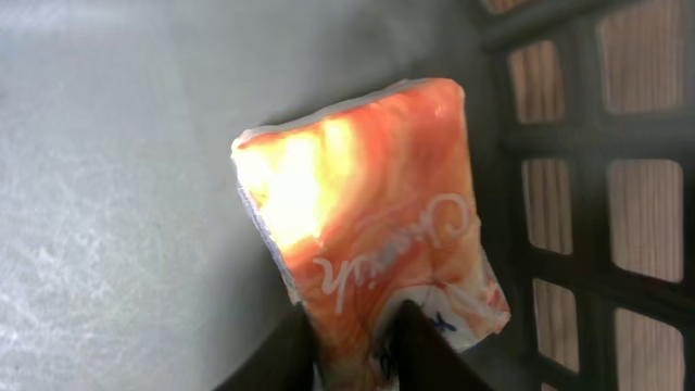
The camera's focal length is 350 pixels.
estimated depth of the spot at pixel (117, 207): 8.7 centimeters
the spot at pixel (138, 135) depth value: 8.7 centimeters
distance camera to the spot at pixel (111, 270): 8.9 centimeters
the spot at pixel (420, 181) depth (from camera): 7.9 centimeters
